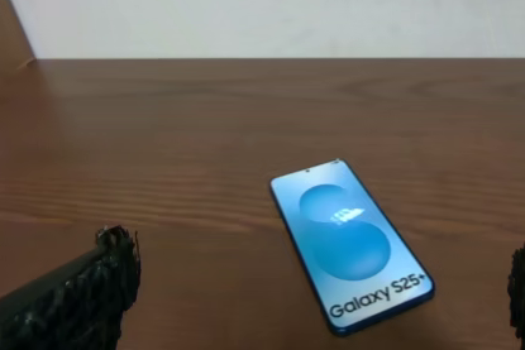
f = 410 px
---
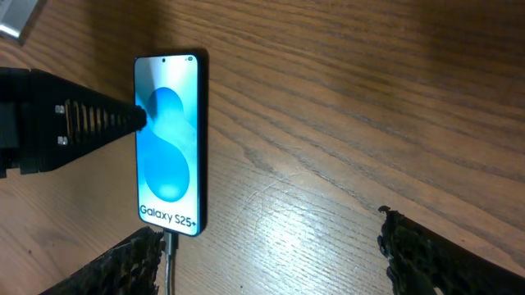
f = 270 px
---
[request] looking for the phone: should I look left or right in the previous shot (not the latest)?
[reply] right
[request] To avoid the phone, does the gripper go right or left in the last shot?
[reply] right
